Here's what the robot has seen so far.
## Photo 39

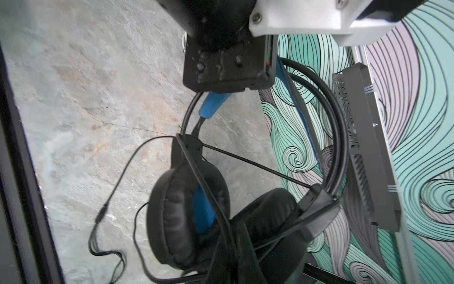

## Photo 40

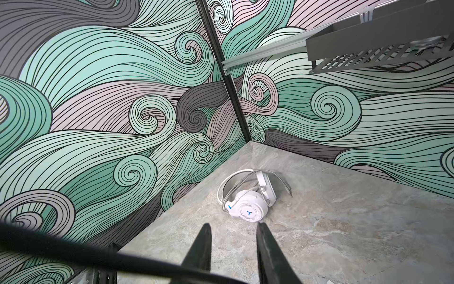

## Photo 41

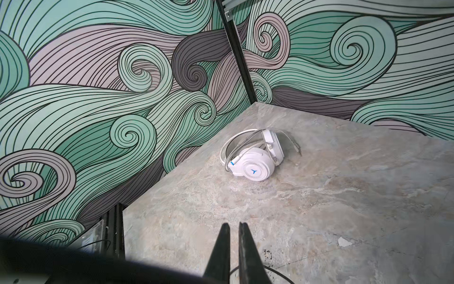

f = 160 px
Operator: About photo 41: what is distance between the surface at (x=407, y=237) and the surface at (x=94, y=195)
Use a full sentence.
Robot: The actual distance between the surface at (x=407, y=237) and the surface at (x=94, y=195) is close to 857 mm.
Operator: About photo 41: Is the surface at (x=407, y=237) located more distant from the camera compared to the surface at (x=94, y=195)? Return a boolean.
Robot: false
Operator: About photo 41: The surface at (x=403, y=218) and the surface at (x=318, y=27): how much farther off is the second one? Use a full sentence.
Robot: The front-to-back separation from the surface at (x=403, y=218) back to the surface at (x=318, y=27) is 158 mm.
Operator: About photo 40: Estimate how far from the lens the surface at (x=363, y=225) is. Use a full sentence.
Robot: The distance from the camera to the surface at (x=363, y=225) is 373 mm.
